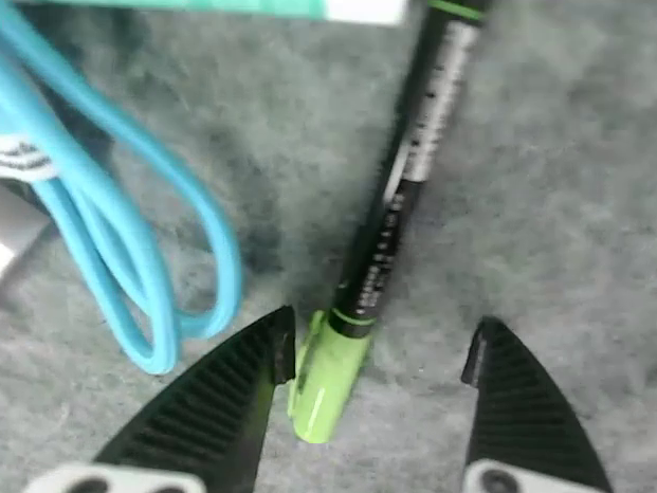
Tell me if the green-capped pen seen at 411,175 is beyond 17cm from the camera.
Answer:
No.
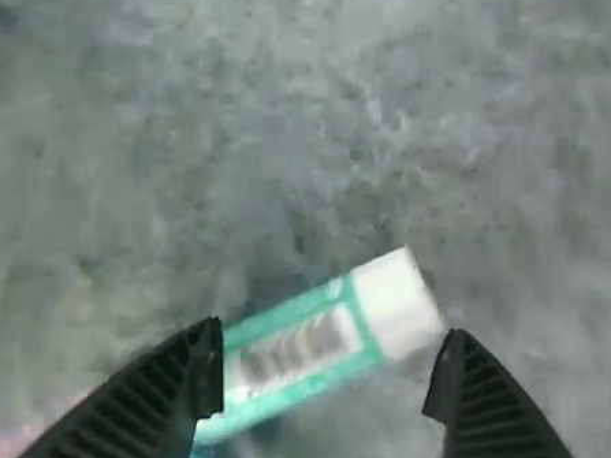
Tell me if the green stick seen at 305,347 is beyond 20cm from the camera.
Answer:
No.
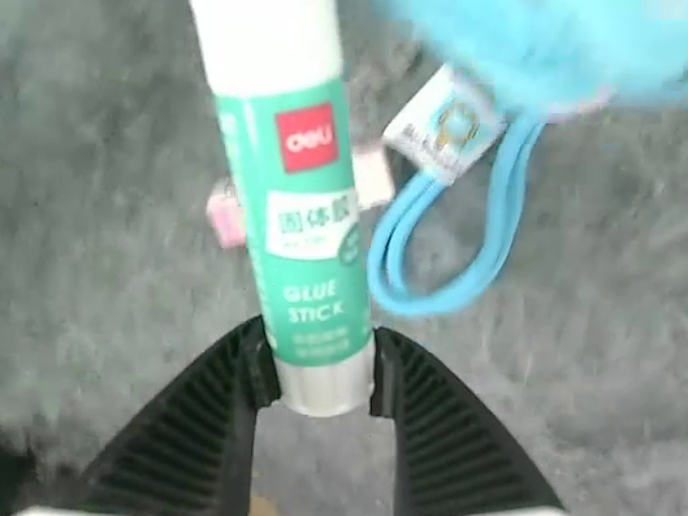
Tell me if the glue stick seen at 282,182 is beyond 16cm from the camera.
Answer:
No.
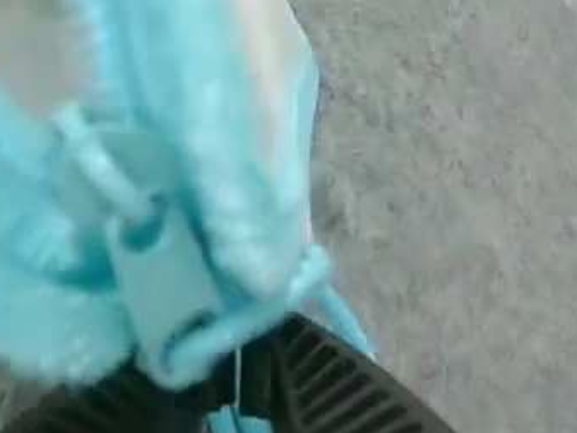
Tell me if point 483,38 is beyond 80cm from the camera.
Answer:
No.
